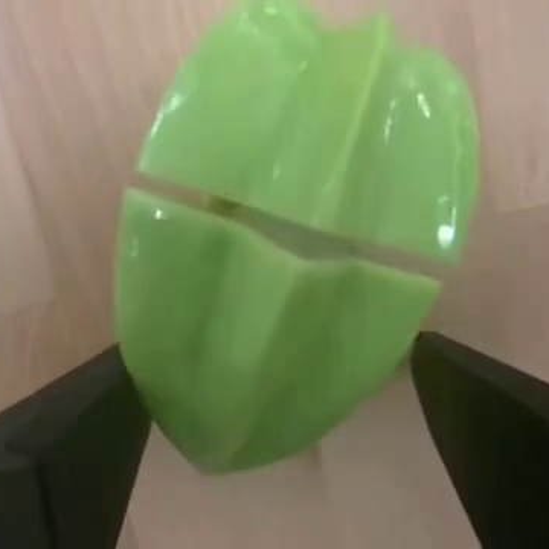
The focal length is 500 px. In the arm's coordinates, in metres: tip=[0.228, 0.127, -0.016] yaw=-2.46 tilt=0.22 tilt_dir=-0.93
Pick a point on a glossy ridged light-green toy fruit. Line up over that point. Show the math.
Glossy ridged light-green toy fruit: at (272, 243)
Spot straight below the gripper: (295, 353)
Offset right in the image ~ -0.007 m
Offset up in the image ~ 0.028 m
Image right, in the arm's axes = (cos(yaw), sin(yaw)) = (cos(-2.46), sin(-2.46)) = (-0.777, -0.630)
Image up, in the arm's axes = (-sin(yaw), cos(yaw)) = (0.630, -0.777)
Move = offset right * image right + offset up * image up = -0.007 * (-0.777, -0.630) + 0.028 * (0.630, -0.777) = (0.023, -0.017) m
Target = tip + move = (0.228, 0.127) + (0.023, -0.017) = (0.251, 0.110) m
Distance to move = sqrt(0.023**2 + (-0.017)**2) = 0.029 m
Lined up already (within 0.02 m)? 0.029 >= 0.02, so no
